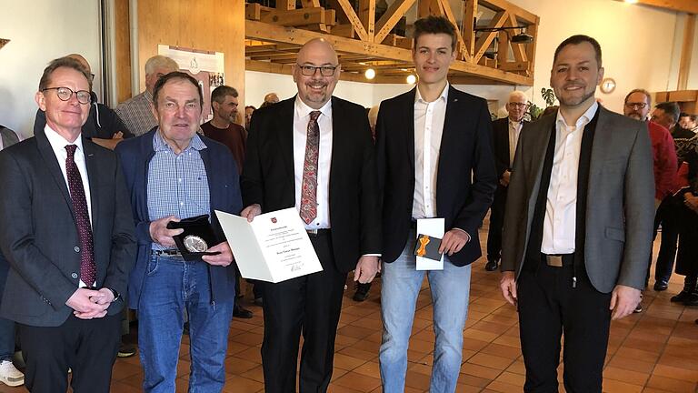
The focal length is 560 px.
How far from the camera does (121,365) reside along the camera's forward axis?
3.39 m

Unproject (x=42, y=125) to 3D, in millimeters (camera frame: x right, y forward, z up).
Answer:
(-1518, 2770, 353)

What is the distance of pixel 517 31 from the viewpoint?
1234cm

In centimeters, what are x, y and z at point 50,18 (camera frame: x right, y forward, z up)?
(-191, 357, 114)

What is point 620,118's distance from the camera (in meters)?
2.05

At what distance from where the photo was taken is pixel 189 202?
2.16 m

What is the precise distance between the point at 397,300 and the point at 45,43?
283 cm

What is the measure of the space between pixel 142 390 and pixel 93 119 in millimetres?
1559

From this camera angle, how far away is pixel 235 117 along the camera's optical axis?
4562 millimetres

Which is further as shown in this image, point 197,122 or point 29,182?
point 197,122

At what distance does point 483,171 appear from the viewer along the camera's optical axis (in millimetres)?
2354

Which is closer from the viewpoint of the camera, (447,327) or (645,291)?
(447,327)

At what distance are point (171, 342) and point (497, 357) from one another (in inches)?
90.5

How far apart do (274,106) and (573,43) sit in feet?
4.04

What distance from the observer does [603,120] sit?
2.07 m

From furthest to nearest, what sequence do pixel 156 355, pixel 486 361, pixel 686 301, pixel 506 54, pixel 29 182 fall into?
pixel 506 54 → pixel 686 301 → pixel 486 361 → pixel 156 355 → pixel 29 182

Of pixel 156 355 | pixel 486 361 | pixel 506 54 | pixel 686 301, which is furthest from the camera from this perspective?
pixel 506 54

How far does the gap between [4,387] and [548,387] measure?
2.83 m

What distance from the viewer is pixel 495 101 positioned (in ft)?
43.7

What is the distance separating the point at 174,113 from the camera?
2096mm

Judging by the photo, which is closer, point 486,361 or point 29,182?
point 29,182

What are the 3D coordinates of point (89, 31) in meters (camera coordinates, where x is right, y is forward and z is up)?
(-1.75, 3.78, 1.11)

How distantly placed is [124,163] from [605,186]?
1781 mm
